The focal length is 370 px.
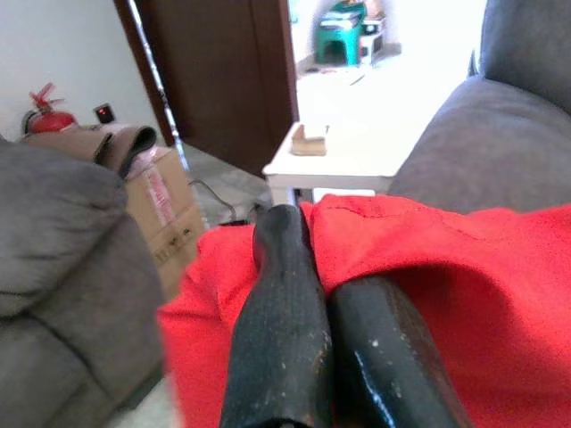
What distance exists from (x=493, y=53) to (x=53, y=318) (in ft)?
3.111

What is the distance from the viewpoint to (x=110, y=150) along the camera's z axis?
802 millimetres

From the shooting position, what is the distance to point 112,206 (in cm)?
62.1

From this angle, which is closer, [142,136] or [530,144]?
[530,144]

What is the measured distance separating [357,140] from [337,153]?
9.0cm

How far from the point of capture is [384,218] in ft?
0.258

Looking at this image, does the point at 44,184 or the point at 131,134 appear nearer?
the point at 44,184

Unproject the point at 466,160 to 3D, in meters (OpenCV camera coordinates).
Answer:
(0.236, -0.071, 0.479)

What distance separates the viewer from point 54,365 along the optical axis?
1.971 ft

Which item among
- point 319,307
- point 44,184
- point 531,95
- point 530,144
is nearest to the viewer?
point 319,307

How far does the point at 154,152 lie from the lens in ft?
3.063

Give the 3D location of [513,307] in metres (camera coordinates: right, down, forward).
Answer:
(0.042, 0.017, 0.067)

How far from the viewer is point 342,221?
7.8cm

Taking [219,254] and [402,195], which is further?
[402,195]

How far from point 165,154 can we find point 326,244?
949 mm

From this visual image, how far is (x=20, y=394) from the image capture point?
1.828ft

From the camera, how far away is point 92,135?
804 millimetres

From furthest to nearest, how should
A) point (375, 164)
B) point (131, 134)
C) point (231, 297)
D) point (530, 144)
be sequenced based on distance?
point (375, 164)
point (131, 134)
point (530, 144)
point (231, 297)

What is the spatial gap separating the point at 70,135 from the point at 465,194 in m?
0.838

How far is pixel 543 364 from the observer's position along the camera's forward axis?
0.234ft

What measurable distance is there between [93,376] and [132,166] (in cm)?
45.7

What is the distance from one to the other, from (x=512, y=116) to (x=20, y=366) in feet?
2.921

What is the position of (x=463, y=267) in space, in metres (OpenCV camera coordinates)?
(0.032, 0.010, 0.066)
